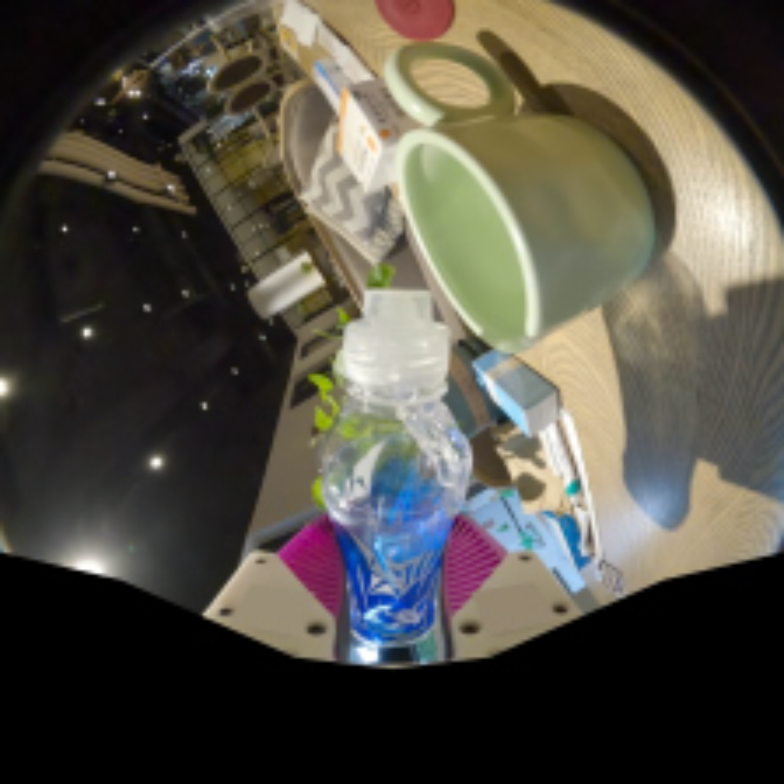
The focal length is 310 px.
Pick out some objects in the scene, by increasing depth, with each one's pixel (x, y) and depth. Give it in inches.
- light green mug: [526, 225], 2.7 in
- light blue box: [519, 390], 11.3 in
- gray chevron chair cushion: [372, 222], 39.8 in
- white paper towel roll: [288, 285], 188.6 in

